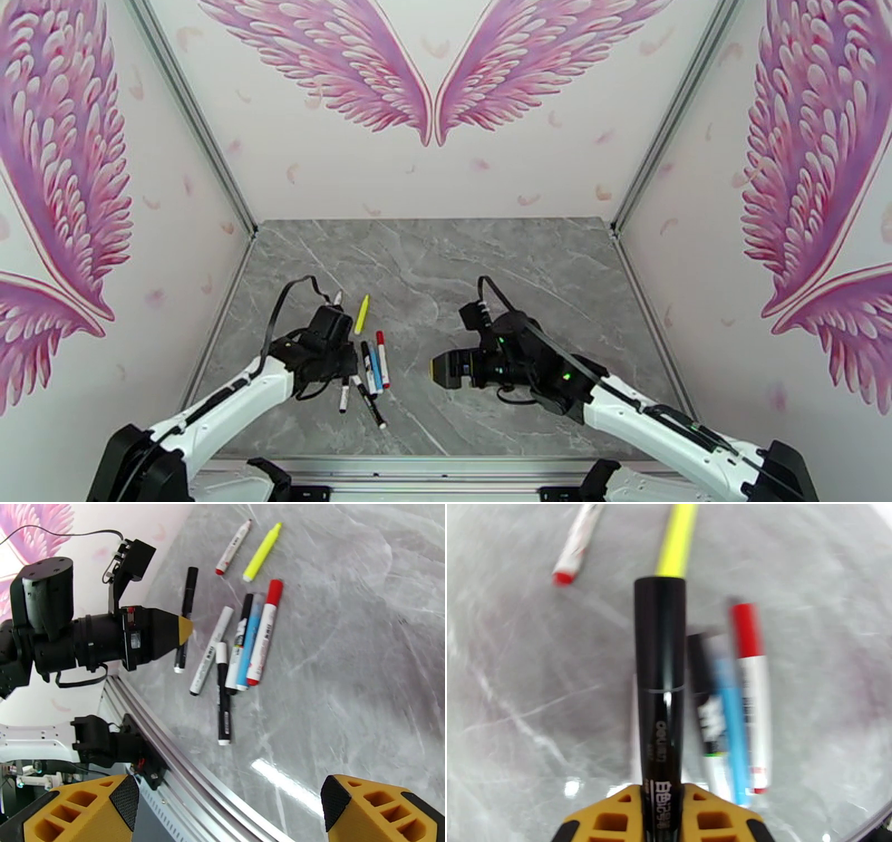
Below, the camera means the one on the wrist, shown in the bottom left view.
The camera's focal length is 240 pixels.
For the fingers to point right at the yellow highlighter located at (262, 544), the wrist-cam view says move up.
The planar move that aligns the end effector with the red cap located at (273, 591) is 5.8cm to the right and 4.7cm up.
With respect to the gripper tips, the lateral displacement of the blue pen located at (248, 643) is 2.5cm to the right.
